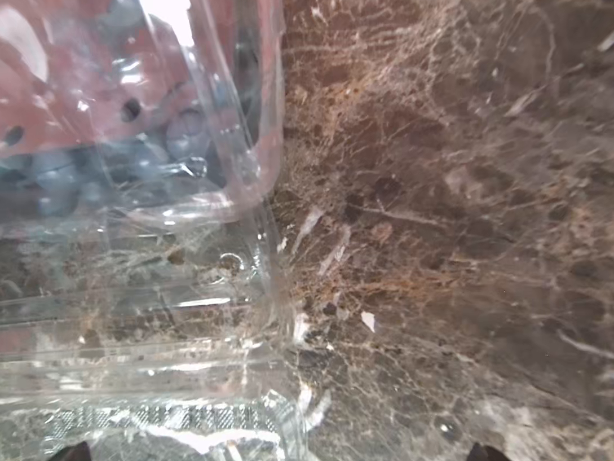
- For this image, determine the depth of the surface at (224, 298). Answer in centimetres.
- about 18.1 centimetres
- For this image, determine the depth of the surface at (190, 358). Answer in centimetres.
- about 17.9 centimetres
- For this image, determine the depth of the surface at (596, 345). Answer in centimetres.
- about 14.9 centimetres
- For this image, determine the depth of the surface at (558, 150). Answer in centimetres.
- about 16.3 centimetres
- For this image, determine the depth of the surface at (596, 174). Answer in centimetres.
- about 15.9 centimetres
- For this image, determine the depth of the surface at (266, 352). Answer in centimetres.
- about 17.2 centimetres
